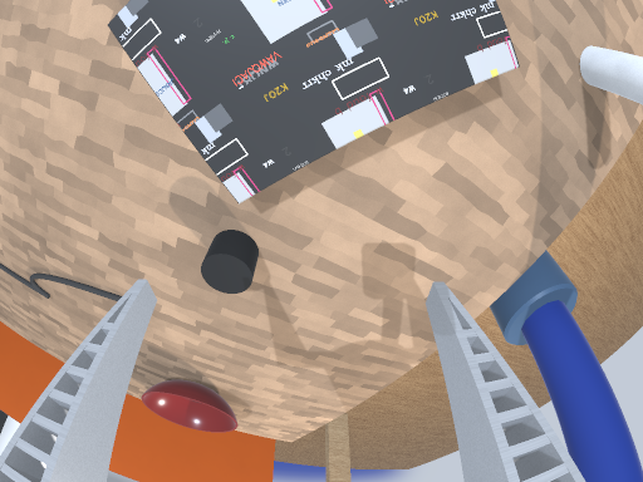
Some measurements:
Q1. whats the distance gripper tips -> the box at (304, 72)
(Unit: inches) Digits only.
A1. 3.7

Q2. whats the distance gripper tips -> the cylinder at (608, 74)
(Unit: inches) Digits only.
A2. 8.4

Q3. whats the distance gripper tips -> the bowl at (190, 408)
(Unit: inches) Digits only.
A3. 15.3

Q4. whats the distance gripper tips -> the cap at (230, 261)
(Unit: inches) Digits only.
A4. 3.6

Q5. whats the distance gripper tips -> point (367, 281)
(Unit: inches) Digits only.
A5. 5.4

